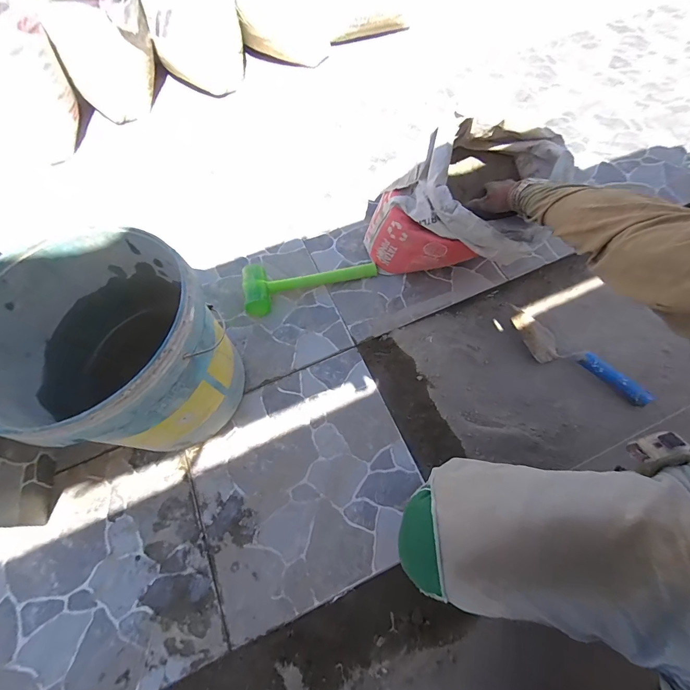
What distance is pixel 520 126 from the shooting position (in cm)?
105.8

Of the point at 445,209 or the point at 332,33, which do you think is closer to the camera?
the point at 445,209

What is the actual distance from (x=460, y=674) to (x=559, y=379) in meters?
0.567

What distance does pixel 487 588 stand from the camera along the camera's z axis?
0.383 m

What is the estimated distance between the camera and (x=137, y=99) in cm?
109.1

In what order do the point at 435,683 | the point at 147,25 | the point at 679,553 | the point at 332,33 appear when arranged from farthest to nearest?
the point at 332,33, the point at 147,25, the point at 435,683, the point at 679,553

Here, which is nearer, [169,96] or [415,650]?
[415,650]

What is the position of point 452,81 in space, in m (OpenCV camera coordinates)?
(0.344, -0.843, 1.088)

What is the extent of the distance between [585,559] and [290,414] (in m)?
0.514

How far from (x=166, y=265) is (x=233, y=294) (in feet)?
0.912

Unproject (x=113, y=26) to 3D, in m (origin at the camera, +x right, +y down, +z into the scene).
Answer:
(-0.630, -0.868, 0.952)

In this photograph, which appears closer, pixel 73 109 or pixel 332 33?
pixel 73 109

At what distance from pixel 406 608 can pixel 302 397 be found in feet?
1.358

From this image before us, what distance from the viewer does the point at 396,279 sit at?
2.733 ft

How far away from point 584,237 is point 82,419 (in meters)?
0.656

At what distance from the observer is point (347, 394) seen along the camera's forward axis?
719mm

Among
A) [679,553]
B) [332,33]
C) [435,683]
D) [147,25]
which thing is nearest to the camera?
[679,553]

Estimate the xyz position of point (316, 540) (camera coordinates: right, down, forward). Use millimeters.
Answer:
(-50, 347, 609)

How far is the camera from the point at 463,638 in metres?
0.566

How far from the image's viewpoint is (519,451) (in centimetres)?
65.2

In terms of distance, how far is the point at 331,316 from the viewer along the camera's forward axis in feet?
2.628

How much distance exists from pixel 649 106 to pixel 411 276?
94.3cm

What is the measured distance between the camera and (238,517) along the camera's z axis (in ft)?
2.071
